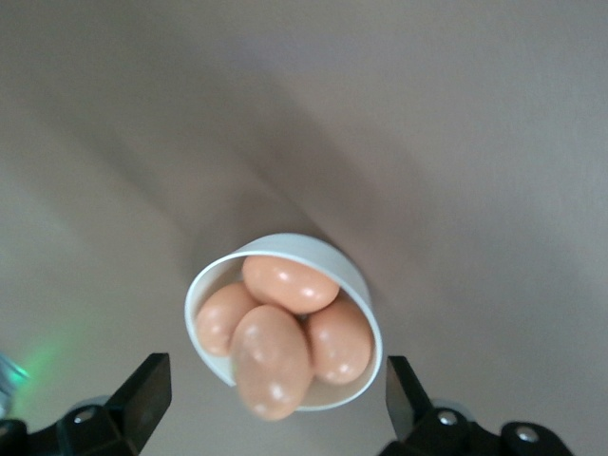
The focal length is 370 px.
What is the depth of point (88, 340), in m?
0.34
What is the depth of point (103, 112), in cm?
23.0
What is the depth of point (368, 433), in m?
0.30
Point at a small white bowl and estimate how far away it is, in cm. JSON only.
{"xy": [353, 284], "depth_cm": 20.6}
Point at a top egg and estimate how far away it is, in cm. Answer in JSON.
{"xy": [271, 361], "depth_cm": 19.3}
